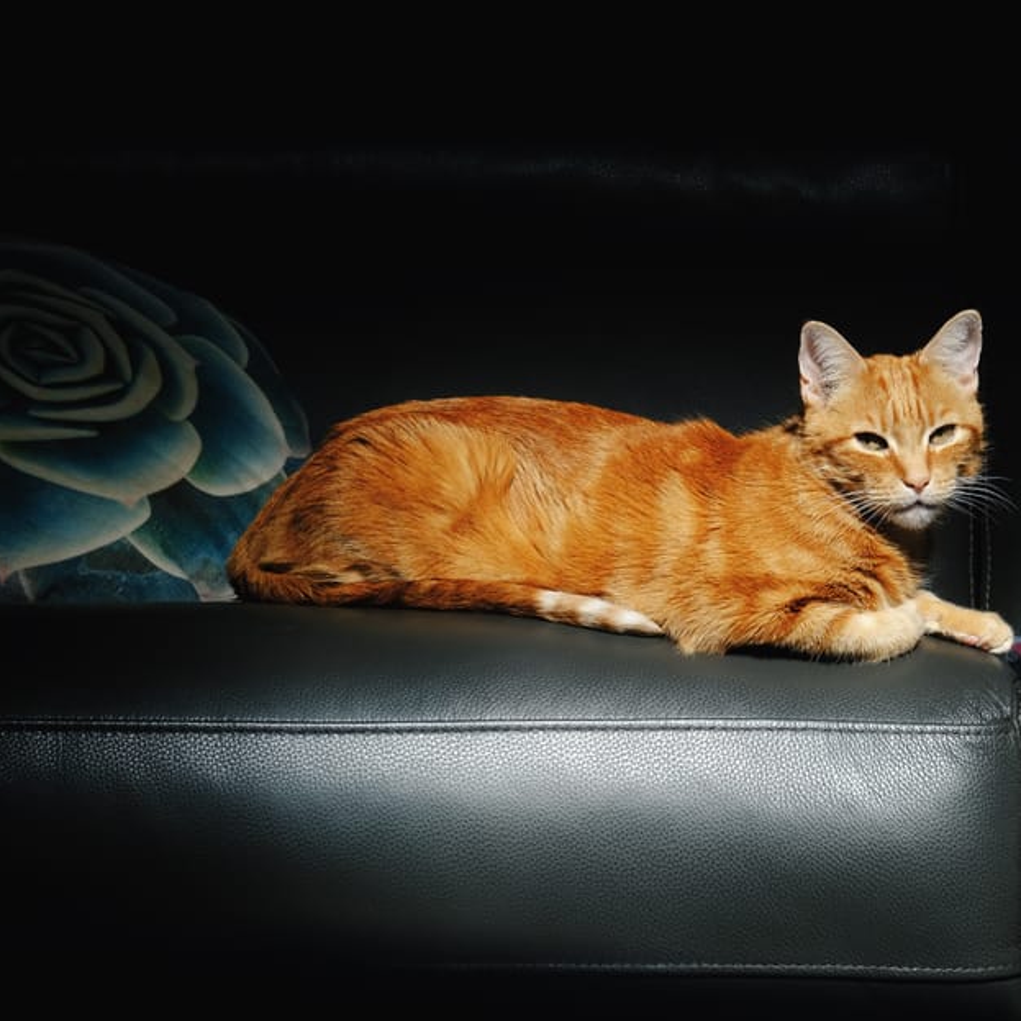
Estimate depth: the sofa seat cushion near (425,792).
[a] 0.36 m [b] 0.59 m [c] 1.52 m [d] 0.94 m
d
